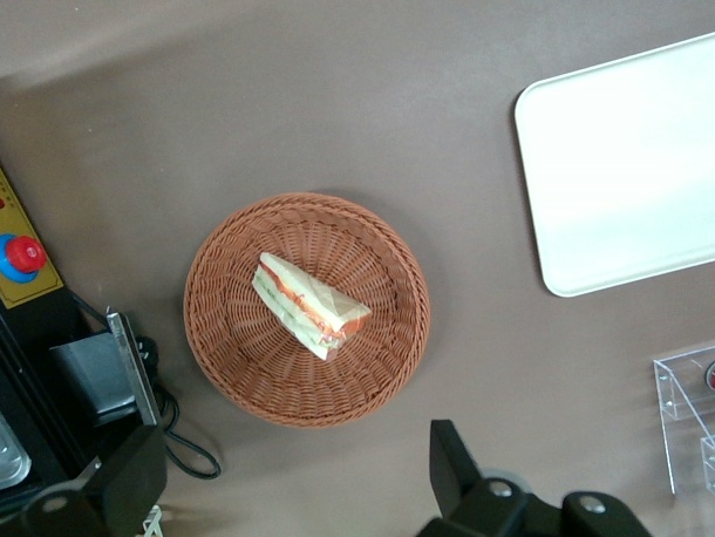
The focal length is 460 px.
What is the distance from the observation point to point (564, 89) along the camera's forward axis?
53.4cm

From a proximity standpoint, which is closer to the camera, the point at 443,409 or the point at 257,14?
the point at 257,14

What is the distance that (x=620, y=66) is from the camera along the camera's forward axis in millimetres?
527

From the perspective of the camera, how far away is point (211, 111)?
21.37 inches

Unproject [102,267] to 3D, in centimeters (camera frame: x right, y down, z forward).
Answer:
(-32.9, -0.1, 58.4)

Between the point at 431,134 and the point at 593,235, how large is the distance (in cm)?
24.1

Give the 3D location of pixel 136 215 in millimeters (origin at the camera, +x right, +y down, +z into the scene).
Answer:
(-277, -67, 570)

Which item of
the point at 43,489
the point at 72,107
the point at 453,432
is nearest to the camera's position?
the point at 453,432

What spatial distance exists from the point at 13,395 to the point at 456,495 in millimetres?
495

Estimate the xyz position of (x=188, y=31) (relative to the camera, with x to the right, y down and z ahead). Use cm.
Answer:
(-19.4, -27.2, 52.4)

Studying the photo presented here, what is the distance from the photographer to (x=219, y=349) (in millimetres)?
572

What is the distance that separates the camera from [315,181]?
0.560 metres

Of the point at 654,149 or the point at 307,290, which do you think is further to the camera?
the point at 654,149

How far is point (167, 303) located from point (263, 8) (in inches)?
14.81

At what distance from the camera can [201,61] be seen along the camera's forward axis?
1.742 feet

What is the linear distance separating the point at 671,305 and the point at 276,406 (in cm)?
53.4

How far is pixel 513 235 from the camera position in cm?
57.5

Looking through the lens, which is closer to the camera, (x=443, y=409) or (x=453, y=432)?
(x=453, y=432)

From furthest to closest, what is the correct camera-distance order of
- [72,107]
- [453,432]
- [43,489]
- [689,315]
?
[689,315], [72,107], [43,489], [453,432]

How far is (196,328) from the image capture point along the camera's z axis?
54.3 centimetres

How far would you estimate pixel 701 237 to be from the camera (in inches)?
22.44

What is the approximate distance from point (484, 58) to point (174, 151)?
1.262 feet

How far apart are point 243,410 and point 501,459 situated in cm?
37.5
